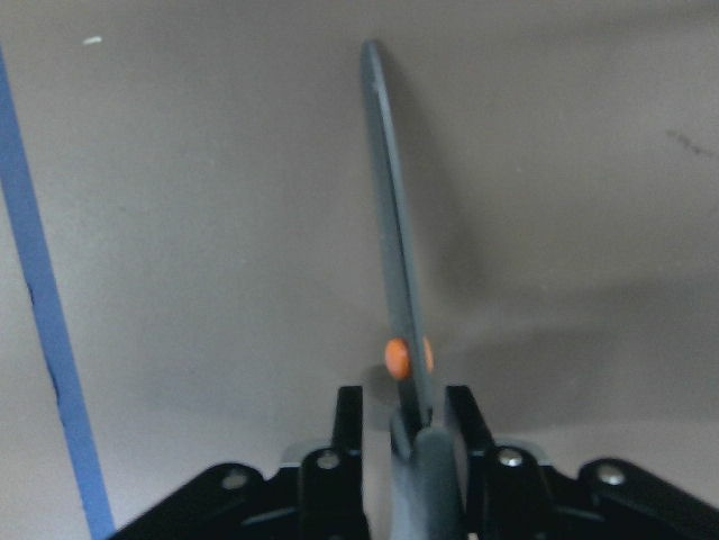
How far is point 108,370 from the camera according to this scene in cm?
16.3

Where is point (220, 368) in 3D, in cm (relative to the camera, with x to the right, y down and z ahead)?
(-4.4, 3.0, 15.9)

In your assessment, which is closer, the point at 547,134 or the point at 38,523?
the point at 547,134

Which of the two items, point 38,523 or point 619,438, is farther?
point 38,523

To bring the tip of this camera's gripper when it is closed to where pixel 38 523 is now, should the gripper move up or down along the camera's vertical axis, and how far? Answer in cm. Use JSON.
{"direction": "down", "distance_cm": 2.9}

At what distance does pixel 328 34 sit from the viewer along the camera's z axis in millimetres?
136

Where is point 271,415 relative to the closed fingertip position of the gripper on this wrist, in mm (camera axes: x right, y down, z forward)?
(-41, -13, 1)

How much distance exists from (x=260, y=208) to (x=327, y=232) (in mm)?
20

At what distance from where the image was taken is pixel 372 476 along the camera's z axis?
16.2 cm

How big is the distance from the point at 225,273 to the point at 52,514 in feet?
0.36

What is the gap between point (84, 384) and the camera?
16.4cm

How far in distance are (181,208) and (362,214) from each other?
52mm

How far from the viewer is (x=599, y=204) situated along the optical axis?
139 millimetres

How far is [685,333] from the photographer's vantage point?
5.66 inches

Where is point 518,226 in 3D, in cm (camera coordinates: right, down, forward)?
(4.2, -1.1, 14.2)

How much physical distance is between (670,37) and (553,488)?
0.366 ft

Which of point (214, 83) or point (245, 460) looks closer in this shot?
point (214, 83)

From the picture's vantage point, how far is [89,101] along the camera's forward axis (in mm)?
145

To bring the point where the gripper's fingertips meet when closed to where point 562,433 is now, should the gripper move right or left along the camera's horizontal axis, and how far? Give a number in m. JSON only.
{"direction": "right", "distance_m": 0.047}

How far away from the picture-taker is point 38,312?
0.527ft

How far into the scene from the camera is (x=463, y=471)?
0.433 feet

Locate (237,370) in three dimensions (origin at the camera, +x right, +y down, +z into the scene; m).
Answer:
(-0.039, 0.031, 0.159)

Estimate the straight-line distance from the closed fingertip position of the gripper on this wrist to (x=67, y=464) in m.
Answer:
0.11

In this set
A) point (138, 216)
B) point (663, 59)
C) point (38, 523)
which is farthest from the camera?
point (38, 523)

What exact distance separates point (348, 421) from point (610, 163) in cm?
9.6

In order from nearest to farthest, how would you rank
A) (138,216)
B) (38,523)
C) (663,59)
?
(663,59) → (138,216) → (38,523)

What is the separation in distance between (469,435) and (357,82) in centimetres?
9.5
